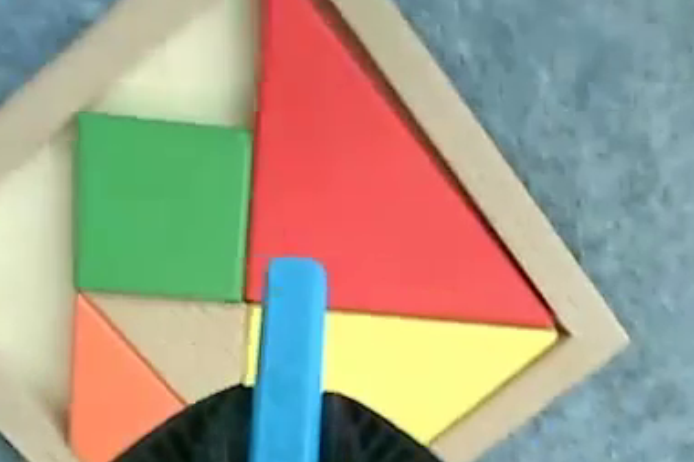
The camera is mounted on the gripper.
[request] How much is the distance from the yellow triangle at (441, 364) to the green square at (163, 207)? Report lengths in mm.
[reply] 68
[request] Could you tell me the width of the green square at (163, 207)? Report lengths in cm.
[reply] 3.5
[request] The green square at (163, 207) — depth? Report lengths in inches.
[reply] 6.5
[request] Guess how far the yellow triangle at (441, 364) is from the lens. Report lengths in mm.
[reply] 179
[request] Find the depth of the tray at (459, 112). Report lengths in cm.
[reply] 17.0
